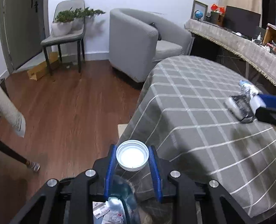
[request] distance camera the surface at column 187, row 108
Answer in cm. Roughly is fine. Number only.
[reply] 19
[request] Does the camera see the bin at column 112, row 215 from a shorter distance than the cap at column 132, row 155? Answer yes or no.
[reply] no
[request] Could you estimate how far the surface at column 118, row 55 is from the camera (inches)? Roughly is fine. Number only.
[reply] 41
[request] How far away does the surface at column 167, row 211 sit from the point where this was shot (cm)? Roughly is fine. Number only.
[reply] 29
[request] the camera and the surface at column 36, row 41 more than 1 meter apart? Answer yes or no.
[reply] yes
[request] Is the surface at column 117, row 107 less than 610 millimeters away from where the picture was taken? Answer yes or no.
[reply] no
